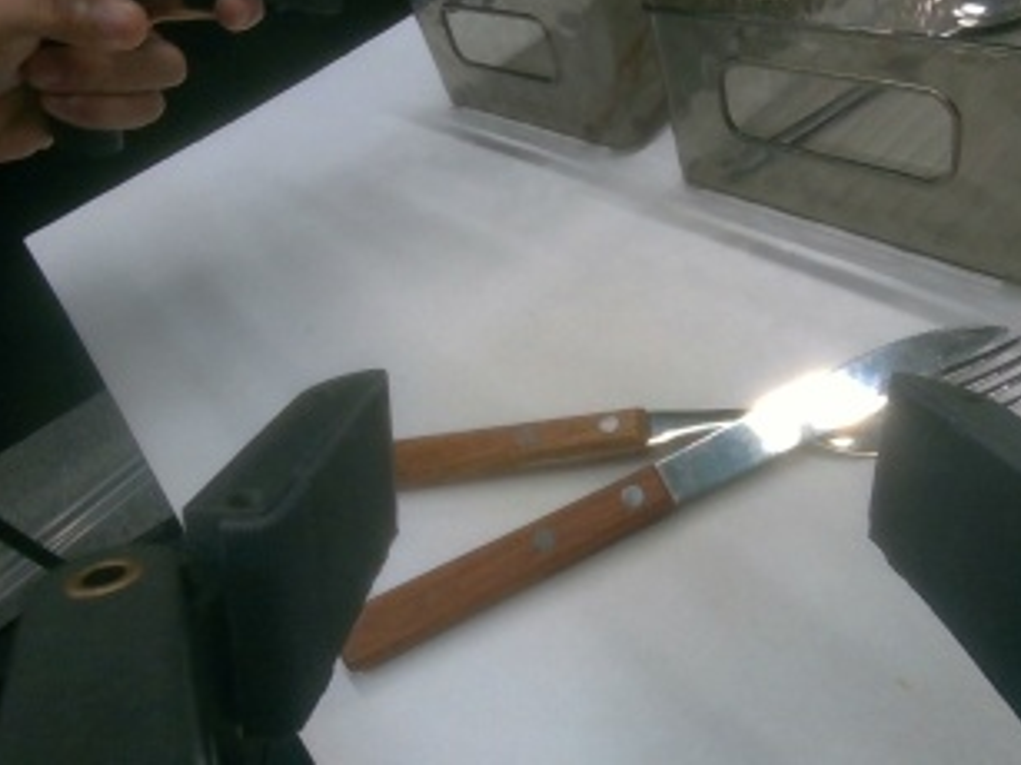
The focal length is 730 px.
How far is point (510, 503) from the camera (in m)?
0.22
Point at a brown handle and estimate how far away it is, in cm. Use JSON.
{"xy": [523, 557], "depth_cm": 19.6}
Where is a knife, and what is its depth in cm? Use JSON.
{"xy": [819, 404], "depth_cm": 20.8}
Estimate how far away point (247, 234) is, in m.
0.39
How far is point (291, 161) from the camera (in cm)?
43.1
